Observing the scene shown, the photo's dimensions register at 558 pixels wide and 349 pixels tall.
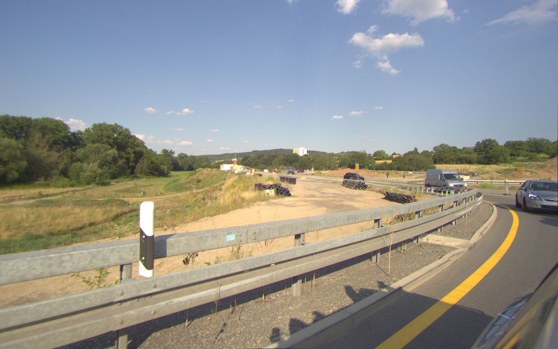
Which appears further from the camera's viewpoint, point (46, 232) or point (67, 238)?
point (46, 232)

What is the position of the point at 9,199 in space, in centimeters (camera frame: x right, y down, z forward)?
(-6495, 674, 7047)

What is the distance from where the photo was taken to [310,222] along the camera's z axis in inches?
511

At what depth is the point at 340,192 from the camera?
3667 cm

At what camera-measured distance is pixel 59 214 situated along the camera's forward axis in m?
50.2

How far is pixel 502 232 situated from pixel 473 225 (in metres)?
0.86

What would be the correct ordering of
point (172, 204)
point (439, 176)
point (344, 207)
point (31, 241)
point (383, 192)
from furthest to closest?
point (172, 204), point (383, 192), point (439, 176), point (31, 241), point (344, 207)

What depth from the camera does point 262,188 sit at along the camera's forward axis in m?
35.0

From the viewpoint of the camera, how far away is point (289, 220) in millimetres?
13476

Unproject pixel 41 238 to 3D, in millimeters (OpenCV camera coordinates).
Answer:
(-24703, 6822, 30485)

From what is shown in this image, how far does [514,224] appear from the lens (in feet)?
29.5

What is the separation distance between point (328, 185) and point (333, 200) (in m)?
18.7

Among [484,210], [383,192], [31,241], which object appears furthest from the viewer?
[383,192]

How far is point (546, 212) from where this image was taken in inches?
488

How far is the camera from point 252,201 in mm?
26828

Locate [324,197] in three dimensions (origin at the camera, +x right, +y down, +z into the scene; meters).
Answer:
(5.53, 2.83, 32.17)

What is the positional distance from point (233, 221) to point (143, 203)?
5933 centimetres

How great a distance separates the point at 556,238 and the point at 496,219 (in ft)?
8.87

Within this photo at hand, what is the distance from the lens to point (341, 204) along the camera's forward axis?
2287 centimetres

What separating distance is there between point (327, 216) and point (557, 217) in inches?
351

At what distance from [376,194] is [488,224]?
90.3 ft

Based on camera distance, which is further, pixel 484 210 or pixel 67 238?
pixel 67 238

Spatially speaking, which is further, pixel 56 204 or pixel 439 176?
pixel 56 204
